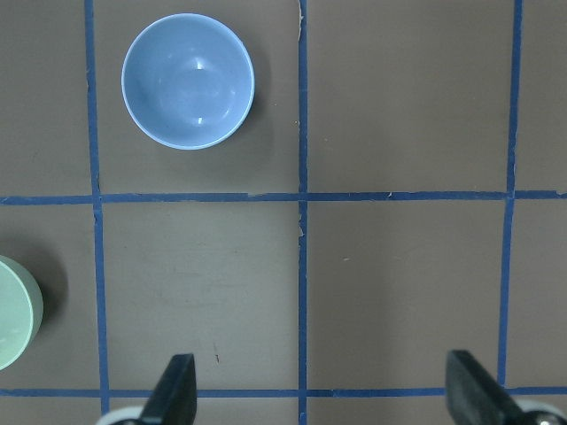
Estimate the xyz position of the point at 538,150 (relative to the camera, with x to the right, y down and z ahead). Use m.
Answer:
(0.294, -0.074, 0.477)

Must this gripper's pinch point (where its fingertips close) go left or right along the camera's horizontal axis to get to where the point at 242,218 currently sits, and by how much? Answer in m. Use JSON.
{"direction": "left", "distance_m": 0.064}

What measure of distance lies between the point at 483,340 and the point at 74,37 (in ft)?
1.96

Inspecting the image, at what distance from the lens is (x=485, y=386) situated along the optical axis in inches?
4.67

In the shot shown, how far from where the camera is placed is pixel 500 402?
0.364 feet

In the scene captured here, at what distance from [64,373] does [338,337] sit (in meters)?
0.34

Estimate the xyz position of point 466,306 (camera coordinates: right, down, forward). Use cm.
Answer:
(21.7, 11.1, 49.3)

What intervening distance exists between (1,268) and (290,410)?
0.38m

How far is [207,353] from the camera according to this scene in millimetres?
499

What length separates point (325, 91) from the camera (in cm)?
47.2

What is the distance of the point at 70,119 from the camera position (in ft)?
1.56

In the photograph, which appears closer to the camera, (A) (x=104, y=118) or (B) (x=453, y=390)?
(B) (x=453, y=390)

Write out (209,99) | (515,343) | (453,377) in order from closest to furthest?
(453,377) < (209,99) < (515,343)

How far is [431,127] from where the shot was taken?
475mm

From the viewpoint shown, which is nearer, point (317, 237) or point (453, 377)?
point (453, 377)

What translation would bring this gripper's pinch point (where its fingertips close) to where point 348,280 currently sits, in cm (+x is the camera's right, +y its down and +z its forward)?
(6.2, 2.1, 33.0)

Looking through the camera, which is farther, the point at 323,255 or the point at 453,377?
the point at 323,255

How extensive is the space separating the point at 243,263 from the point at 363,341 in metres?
0.17

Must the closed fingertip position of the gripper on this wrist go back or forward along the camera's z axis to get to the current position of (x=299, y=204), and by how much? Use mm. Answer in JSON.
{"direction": "forward", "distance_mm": 322}

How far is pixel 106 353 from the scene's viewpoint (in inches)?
19.66

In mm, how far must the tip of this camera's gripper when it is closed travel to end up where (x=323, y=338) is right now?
350

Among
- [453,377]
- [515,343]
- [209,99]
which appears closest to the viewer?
[453,377]

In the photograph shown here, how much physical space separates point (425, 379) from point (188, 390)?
1.450 ft

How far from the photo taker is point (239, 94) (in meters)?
0.45

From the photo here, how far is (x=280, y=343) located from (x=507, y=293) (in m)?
0.28

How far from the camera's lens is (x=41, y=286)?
1.617 feet

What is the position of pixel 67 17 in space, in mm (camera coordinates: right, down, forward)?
(-248, -224, 465)
